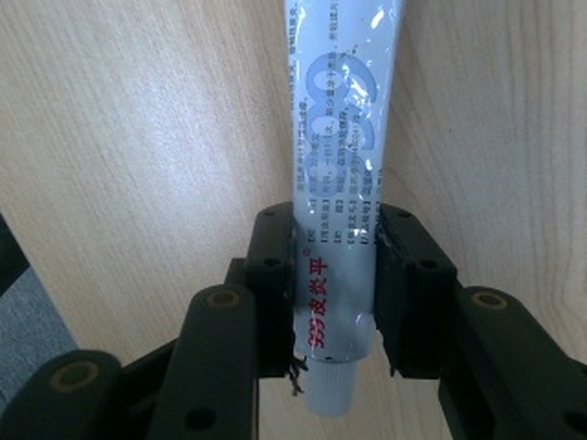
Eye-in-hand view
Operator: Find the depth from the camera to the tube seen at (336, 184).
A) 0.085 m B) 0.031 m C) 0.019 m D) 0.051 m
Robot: A) 0.085 m
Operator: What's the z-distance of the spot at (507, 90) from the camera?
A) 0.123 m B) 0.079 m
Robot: A) 0.123 m
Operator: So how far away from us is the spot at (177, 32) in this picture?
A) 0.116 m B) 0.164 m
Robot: A) 0.116 m
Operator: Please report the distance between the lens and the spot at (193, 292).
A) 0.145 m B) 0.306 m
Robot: A) 0.145 m
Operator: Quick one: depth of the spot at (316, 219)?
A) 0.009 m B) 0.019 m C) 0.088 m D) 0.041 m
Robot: C) 0.088 m
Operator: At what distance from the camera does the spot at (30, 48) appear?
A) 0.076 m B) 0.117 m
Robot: B) 0.117 m
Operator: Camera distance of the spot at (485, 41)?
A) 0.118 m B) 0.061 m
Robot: A) 0.118 m
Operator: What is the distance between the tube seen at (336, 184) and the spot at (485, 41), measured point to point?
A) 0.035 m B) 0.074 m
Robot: B) 0.074 m
